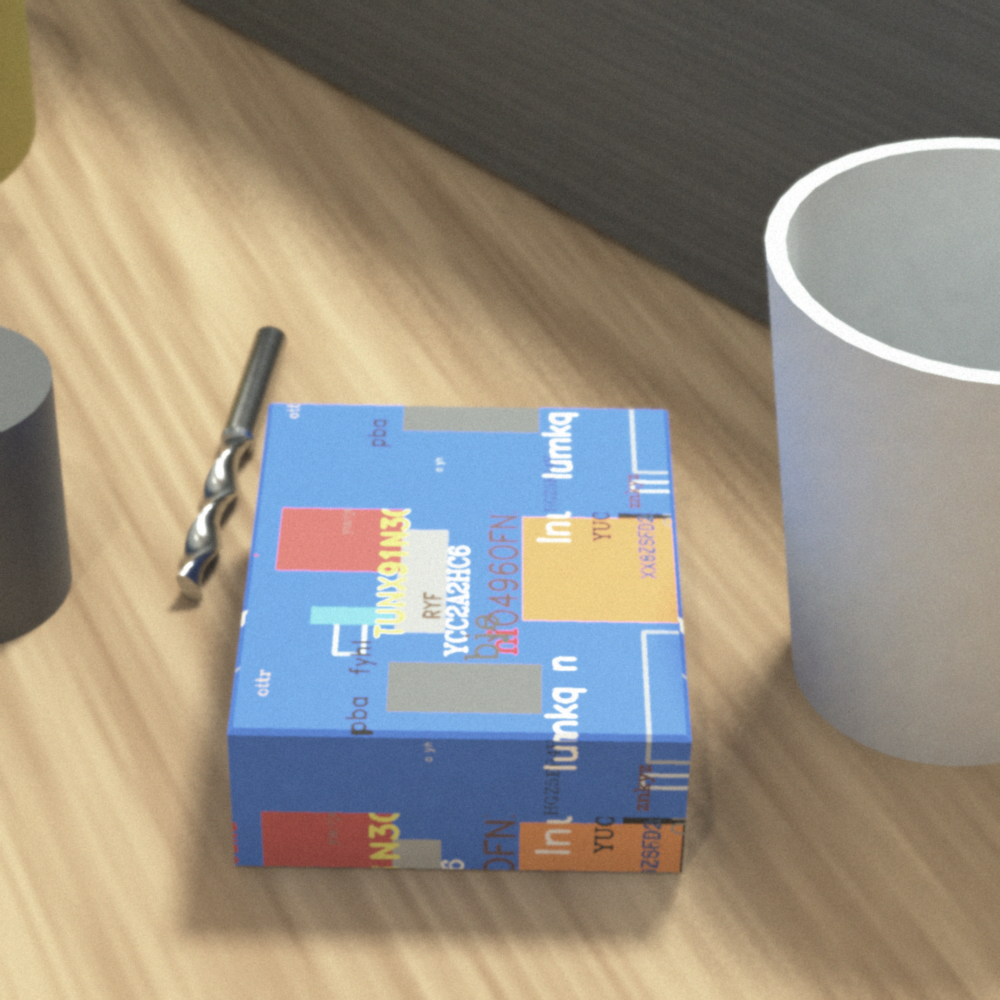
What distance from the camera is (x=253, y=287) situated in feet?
1.851

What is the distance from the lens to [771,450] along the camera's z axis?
522 millimetres

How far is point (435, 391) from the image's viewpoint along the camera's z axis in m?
0.536

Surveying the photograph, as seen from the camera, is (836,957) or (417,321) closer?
(836,957)

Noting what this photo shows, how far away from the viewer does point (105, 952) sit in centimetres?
41.7

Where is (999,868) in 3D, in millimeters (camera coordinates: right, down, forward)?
(78, 58, 434)

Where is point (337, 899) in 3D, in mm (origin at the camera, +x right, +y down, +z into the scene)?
(-25, 61, 426)

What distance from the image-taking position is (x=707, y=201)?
0.551 m

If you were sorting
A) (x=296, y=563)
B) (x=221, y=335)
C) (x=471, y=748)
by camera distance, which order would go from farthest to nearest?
(x=221, y=335)
(x=296, y=563)
(x=471, y=748)

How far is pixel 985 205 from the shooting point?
453mm

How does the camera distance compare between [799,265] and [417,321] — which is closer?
[799,265]

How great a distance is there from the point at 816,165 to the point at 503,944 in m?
0.177

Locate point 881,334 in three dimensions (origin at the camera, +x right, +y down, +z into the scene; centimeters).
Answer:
(6.3, -2.7, 46.2)

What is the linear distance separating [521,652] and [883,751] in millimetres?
67

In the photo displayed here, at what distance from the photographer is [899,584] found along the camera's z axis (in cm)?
42.8

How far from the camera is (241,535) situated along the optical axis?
0.499m

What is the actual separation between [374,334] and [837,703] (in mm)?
141

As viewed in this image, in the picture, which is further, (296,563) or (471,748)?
(296,563)

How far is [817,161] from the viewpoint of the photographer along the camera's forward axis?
52.3 cm

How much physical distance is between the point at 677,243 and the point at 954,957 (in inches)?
7.51

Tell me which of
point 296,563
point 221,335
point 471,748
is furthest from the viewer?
point 221,335

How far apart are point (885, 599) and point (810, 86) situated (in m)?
0.125

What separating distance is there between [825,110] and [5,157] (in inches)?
7.23
